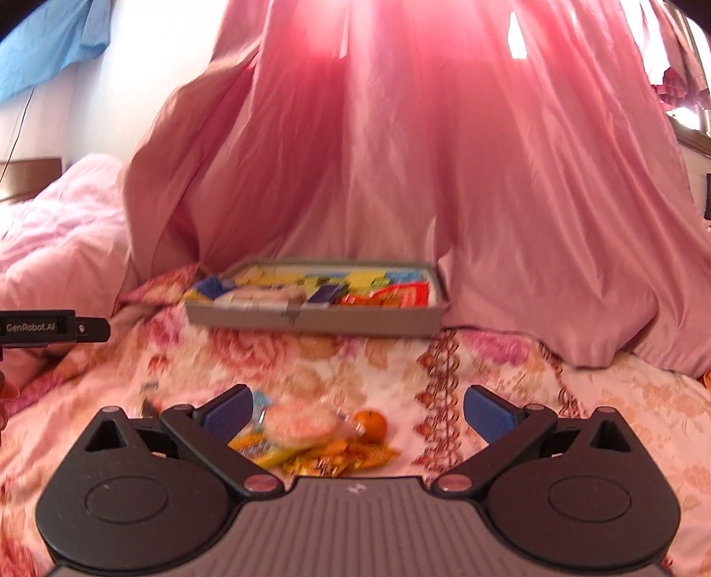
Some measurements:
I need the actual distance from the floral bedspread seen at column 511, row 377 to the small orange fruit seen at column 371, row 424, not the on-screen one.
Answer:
17.1 cm.
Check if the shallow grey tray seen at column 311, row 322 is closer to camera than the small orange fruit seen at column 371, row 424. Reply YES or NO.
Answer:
NO.
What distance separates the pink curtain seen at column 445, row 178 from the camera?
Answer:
55.3 cm.
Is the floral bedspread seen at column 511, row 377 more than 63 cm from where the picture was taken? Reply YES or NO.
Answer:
NO.
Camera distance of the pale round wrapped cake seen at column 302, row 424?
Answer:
28.9 cm.
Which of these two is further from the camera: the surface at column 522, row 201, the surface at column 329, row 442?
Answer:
The surface at column 522, row 201.
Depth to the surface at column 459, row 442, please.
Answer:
29.7 cm.
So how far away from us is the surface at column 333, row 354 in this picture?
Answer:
39.9 cm.
